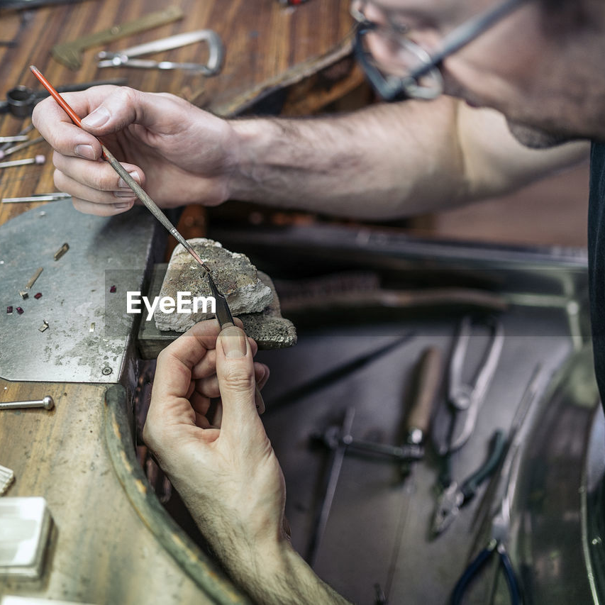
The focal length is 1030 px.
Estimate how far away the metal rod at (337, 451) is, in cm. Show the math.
Edges: (351, 406), (306, 557)
Actual size across the view ~ 12.1 cm
Size in the image = sqrt((351 - 306)**2 + (557 - 406)**2) = 158 px
Distance = focal length * actual size / size in the image = 1030 * 12.1 / 158 = 78.9 cm
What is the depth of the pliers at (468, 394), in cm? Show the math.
Edges: (470, 327), (439, 450)
Actual size across the view ~ 10.5 cm
Size in the image = sqrt((470 - 439)**2 + (450 - 327)**2) = 127 px
Distance = focal length * actual size / size in the image = 1030 * 10.5 / 127 = 85.2 cm
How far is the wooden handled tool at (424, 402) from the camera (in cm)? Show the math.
Edges: (436, 345), (412, 457)
Actual size across the view ~ 9.3 cm
Size in the image = sqrt((436 - 412)**2 + (457 - 345)**2) = 115 px
Distance = focal length * actual size / size in the image = 1030 * 9.3 / 115 = 83.3 cm
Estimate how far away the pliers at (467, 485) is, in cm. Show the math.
Edges: (507, 438), (430, 527)
Actual size across the view ~ 8.8 cm
Size in the image = sqrt((507 - 430)**2 + (527 - 438)**2) = 118 px
Distance = focal length * actual size / size in the image = 1030 * 8.8 / 118 = 76.8 cm
